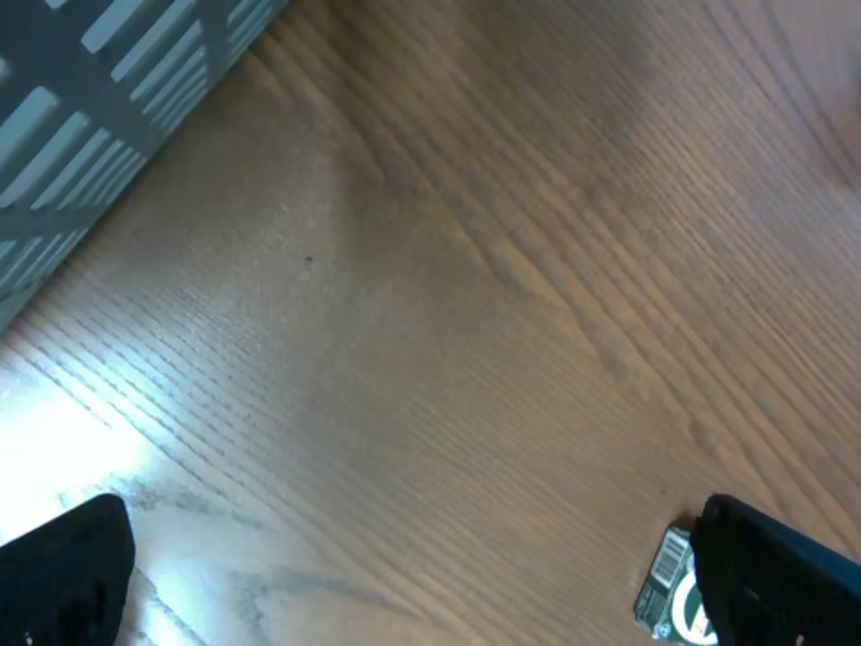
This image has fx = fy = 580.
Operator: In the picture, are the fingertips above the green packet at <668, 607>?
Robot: Yes
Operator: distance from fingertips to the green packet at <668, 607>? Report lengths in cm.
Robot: About 33.7 cm
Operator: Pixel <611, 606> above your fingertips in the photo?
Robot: No
